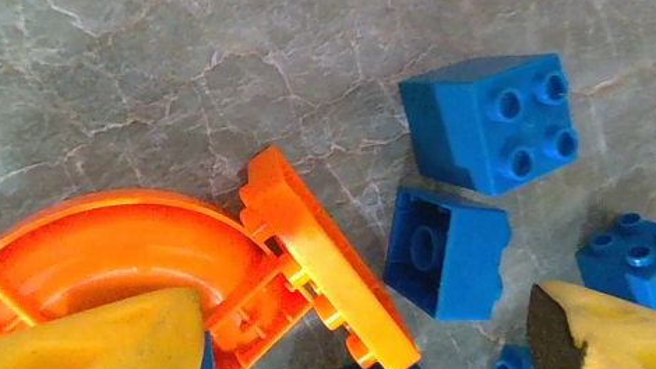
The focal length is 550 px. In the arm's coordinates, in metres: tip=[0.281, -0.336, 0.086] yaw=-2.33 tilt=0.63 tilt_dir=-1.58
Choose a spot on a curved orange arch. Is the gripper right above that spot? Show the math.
Curved orange arch: pixel (126, 262)
Spot straight below the gripper: (281, 249)
Offset right in the image ≈ -0.033 m
Offset up in the image ≈ -0.003 m
Image right, in the arm's axes = (cos(yaw), sin(yaw)) = (cos(-2.33), sin(-2.33)) = (-0.688, -0.725)
Image up, in the arm's axes = (-sin(yaw), cos(yaw)) = (0.725, -0.688)
Move = offset right × image right + offset up × image up = -0.033 × (-0.688, -0.725) + (-0.003) × (0.725, -0.688) = (0.021, 0.026) m
Goal = tip + move = (0.281, -0.336) + (0.021, 0.026) = (0.302, -0.310) m
Distance to move = √(0.021² + 0.026²) = 0.033 m
Lined up (within 0.02 m)? 0.033 ≥ 0.02, so no
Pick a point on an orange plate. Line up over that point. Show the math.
Orange plate: pixel (327, 262)
Spot straight below the gripper: (281, 249)
Offset right in the image ≈ 0.011 m
Offset up in the image ≈ -0.005 m
Image right, in the arm's axes = (cos(yaw), sin(yaw)) = (cos(-2.33), sin(-2.33)) = (-0.688, -0.725)
Image up, in the arm's axes = (-sin(yaw), cos(yaw)) = (0.725, -0.688)
Move = offset right × image right + offset up × image up = 0.011 × (-0.688, -0.725) + (-0.005) × (0.725, -0.688) = (-0.011, -0.005) m
Goal = tip + move = (0.281, -0.336) + (-0.011, -0.005) = (0.270, -0.341) m
Distance to move = √((-0.011)² + (-0.005)²) = 0.012 m
Lined up already (within 0.02 m)? 0.012 < 0.02, so yes
